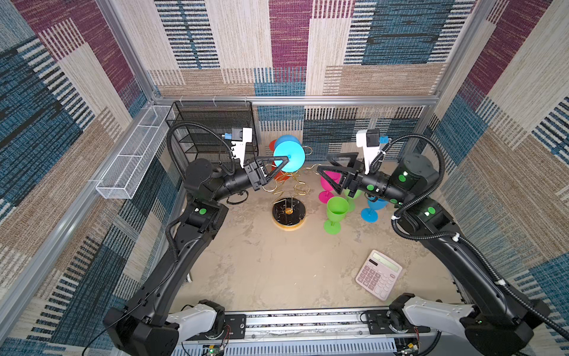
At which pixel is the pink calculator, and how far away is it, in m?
(377, 268), 0.845 m
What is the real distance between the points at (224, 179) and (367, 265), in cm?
64.6
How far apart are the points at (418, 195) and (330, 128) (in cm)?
73.7
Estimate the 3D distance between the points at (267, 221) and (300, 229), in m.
0.155
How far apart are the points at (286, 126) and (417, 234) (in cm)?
78.9
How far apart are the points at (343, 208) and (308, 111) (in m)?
0.473
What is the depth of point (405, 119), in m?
1.075
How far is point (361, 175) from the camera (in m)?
0.477
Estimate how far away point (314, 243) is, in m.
0.929
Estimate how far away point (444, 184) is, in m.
0.949
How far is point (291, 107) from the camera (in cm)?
101.9
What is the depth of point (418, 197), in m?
0.437
